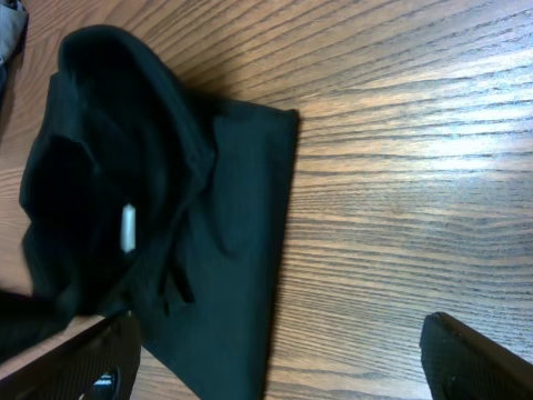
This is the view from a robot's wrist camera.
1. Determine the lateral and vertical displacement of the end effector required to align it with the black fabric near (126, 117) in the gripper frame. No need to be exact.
To aim the arm at the black fabric near (126, 117), jog it 9cm to the left and 3cm up.
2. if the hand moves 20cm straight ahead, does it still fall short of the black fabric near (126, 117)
No.
